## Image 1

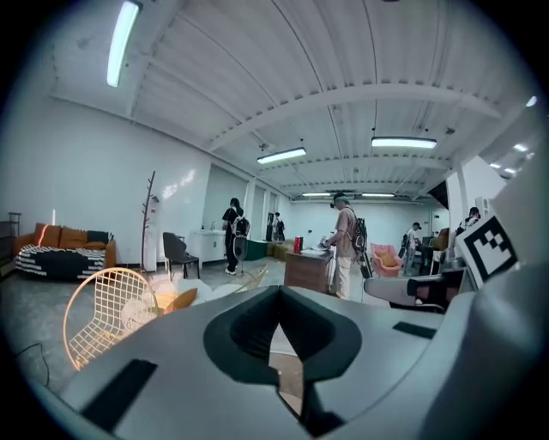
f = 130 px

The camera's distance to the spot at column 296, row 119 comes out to 1.9 metres.
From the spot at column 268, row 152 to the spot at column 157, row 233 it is 3.2 metres.
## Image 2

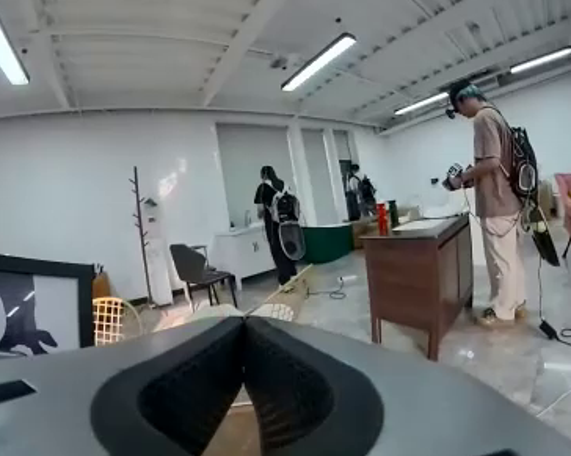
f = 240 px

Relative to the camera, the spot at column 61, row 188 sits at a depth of 2.3 metres.
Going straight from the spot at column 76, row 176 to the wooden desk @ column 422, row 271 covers 3.8 metres.
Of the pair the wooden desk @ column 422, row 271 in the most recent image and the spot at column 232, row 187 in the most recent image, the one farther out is the spot at column 232, row 187 in the most recent image.
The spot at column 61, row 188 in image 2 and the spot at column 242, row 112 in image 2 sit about 3.1 metres from each other.
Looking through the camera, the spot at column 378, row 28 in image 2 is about 2.3 metres away.
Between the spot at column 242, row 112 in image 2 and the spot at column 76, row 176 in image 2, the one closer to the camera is the spot at column 76, row 176 in image 2.
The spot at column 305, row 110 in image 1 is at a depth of 1.5 metres.
